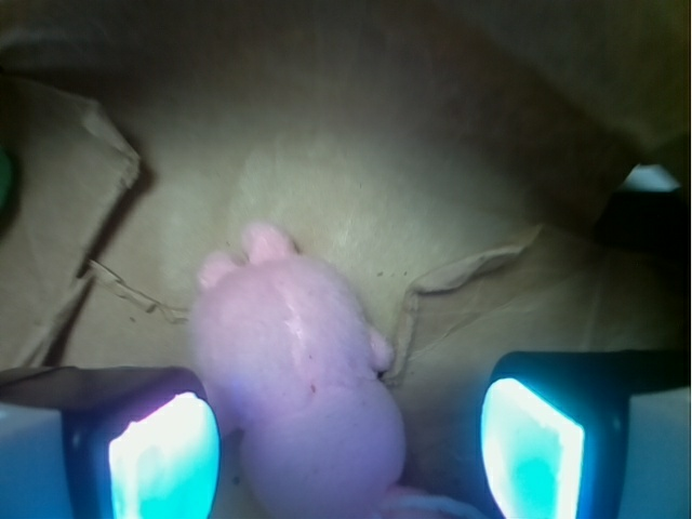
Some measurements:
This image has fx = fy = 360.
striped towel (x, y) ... Not visible.
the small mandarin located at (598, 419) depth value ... Not in this picture.
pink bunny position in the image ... (297, 377)
